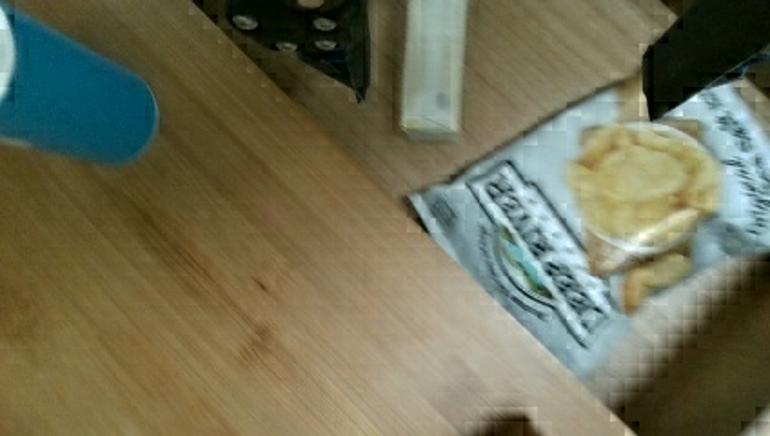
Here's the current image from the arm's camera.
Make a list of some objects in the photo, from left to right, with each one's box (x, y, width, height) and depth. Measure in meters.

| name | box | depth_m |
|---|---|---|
| blue cup | [0, 2, 160, 162] | 0.179 |
| white rectangular block | [401, 0, 68, 140] | 0.299 |
| silver chip bag | [410, 85, 360, 293] | 0.280 |

